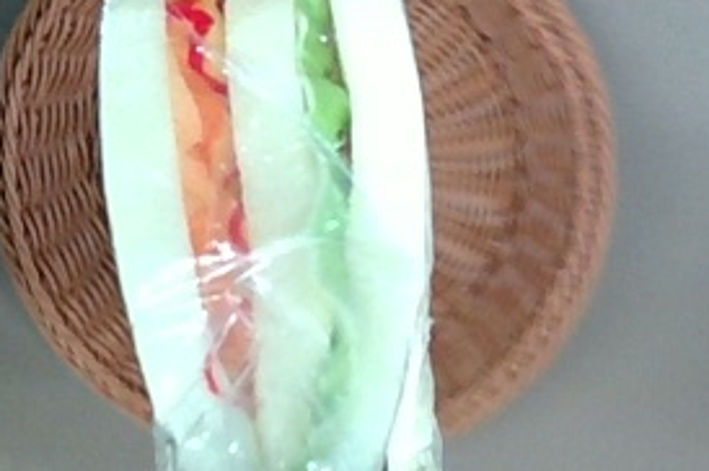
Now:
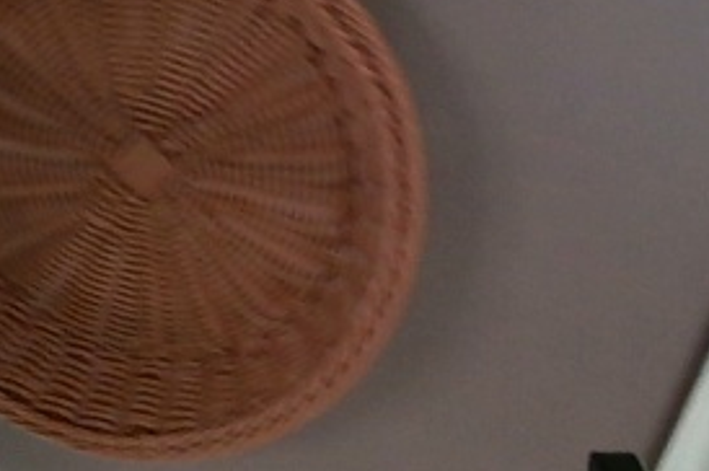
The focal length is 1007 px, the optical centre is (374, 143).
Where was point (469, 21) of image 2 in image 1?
[633, 4]
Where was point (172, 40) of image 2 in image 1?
hidden
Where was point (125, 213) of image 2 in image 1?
hidden
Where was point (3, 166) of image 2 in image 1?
hidden
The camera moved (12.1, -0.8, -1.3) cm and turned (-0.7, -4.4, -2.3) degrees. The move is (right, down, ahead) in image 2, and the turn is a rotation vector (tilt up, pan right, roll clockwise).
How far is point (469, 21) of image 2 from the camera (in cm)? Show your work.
Same point in image 1: (633, 4)
Lens distortion: small
Without the rotation = (633, 4) rotated by (0.7, 4.4, 2.3) degrees = (724, 0)
Parallax in x = 724 - 469 = 255 px
Pixels from centre = 724 - 374 = 350 px
Depth = (focal length * move right - pixels from centre * move ahead) / parallax = (1007 * 12.1 - 350 * (-1.3)) / 255 = (12184.7 - (-455)) / 255 = 12639.7 / 255 = 49.6 cm
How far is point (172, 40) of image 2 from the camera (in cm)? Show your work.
Same point in image 1: hidden, so can't triangulate
Depth ≈ 49.9 cm
